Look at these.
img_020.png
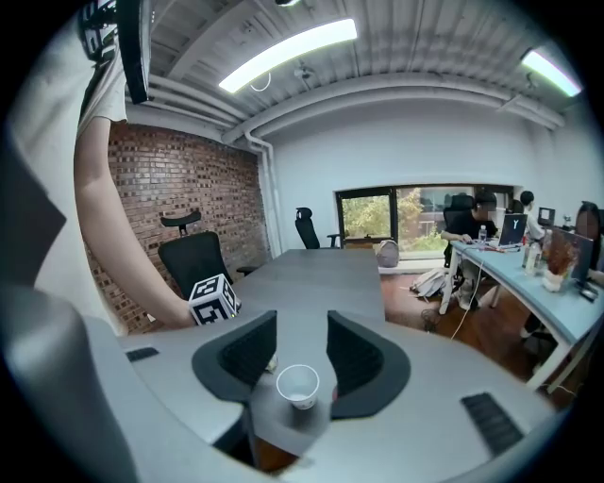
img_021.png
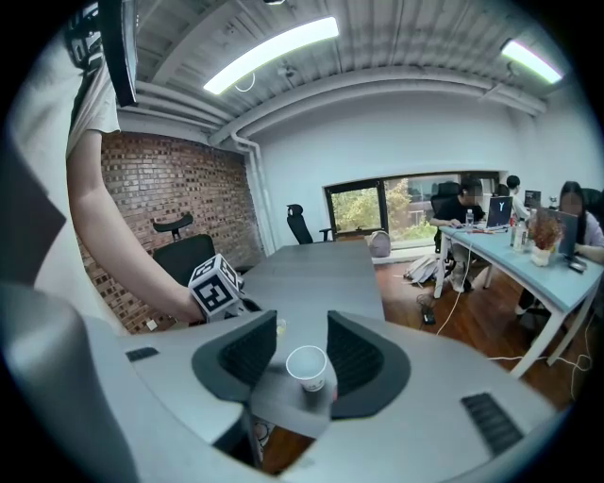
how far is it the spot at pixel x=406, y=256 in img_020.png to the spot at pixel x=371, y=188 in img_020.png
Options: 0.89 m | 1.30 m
1.30 m
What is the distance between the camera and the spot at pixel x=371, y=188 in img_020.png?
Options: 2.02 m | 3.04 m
2.02 m
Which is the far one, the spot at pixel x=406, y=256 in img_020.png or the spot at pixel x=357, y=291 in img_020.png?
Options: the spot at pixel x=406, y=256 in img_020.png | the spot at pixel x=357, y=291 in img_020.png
the spot at pixel x=406, y=256 in img_020.png
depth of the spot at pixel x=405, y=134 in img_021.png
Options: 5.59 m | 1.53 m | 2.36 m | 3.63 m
1.53 m
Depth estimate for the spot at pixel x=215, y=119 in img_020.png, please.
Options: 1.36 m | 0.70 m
1.36 m
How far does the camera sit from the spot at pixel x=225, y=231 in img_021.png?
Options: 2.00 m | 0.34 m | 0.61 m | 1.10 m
2.00 m
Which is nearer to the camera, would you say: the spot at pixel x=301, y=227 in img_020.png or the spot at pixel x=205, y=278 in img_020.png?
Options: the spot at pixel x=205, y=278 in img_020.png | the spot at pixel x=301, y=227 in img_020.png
the spot at pixel x=205, y=278 in img_020.png
